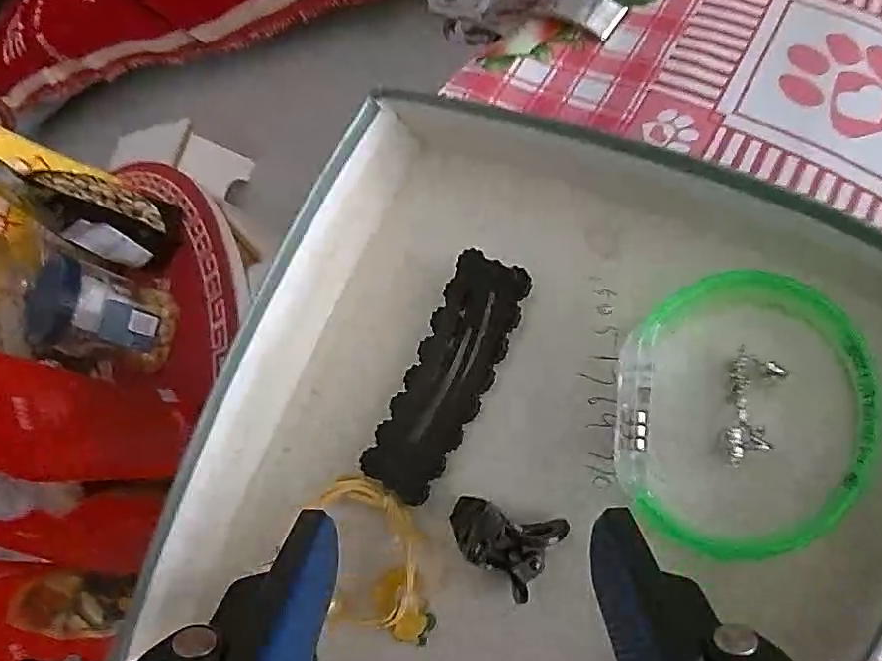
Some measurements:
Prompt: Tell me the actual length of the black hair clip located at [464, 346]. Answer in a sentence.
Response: That's around 3.1 inches.

